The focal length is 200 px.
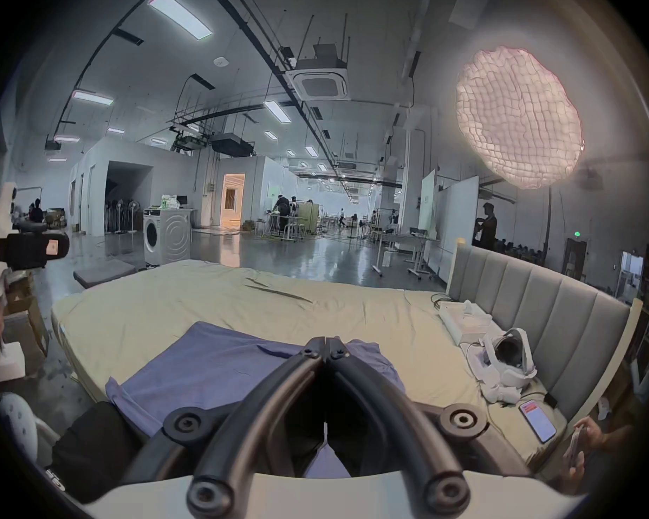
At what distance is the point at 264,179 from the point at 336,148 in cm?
312.6

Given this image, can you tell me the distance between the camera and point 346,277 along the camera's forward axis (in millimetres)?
3121

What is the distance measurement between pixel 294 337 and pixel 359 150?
8042 mm

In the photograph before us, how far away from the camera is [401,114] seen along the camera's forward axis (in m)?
5.220

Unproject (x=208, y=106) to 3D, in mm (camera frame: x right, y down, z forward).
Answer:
(-4034, -5301, 4813)

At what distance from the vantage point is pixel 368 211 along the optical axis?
7.116 metres

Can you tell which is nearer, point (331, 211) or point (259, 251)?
point (259, 251)

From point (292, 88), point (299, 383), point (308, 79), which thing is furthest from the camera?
point (292, 88)

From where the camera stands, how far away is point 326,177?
23.456 ft

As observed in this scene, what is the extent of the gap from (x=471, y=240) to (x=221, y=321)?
117.50 inches

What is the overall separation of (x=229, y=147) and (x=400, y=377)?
802.3 centimetres

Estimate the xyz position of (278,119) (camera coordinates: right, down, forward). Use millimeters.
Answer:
(-1210, -3719, 4375)

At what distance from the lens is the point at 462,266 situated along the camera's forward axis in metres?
1.023

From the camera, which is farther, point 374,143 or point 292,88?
point 374,143

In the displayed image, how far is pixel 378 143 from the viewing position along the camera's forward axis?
22.245 feet

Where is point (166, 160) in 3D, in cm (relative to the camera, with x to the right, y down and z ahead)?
(-568.3, -353.8, 507.8)

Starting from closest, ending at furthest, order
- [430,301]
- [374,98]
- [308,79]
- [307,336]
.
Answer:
[307,336]
[430,301]
[308,79]
[374,98]

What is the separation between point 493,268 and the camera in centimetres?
72.6

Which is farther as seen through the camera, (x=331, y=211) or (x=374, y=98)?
(x=331, y=211)

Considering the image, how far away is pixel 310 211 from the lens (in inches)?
271.87

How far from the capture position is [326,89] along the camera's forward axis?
2769 mm

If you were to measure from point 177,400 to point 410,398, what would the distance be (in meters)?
0.548

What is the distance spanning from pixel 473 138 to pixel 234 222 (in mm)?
7950
